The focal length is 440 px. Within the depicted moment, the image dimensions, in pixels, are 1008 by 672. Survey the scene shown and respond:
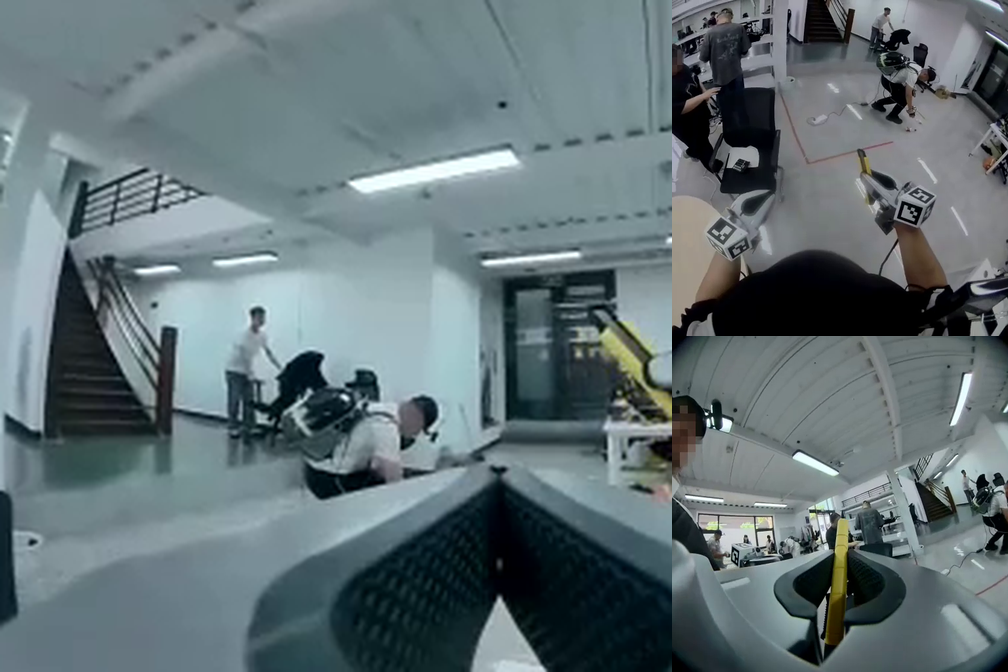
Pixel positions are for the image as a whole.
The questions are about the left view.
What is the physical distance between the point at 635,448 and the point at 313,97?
3973 mm

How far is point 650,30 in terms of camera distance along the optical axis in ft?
4.792

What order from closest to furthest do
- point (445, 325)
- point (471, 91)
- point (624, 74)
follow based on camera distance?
1. point (624, 74)
2. point (471, 91)
3. point (445, 325)

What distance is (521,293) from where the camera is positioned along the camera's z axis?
5473 mm

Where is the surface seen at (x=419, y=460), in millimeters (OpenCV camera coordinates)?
(835, 1342, 4716)

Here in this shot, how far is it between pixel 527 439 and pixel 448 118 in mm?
4378

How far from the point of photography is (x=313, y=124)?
3.041 meters

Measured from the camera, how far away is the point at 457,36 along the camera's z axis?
189.1 centimetres

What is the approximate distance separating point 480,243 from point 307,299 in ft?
7.214

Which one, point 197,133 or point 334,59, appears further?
point 197,133

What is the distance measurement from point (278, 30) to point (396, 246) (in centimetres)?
324.9

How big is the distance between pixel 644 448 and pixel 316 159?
12.869ft

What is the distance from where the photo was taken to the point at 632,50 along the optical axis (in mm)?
1645

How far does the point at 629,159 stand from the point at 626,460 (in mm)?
2743

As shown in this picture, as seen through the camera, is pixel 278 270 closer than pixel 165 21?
No

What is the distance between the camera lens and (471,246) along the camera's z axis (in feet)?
17.028

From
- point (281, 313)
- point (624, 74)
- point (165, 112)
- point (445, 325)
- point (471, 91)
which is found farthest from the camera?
point (281, 313)

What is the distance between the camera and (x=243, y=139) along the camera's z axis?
3.389 meters

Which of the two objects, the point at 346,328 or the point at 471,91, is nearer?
the point at 471,91

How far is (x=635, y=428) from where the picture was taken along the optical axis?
2.581m

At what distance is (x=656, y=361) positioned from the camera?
0.813 ft

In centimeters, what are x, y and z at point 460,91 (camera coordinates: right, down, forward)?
(69.6, -150.7, 238.8)

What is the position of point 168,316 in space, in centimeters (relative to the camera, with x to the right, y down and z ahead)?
(-243.7, -23.0, 667.9)
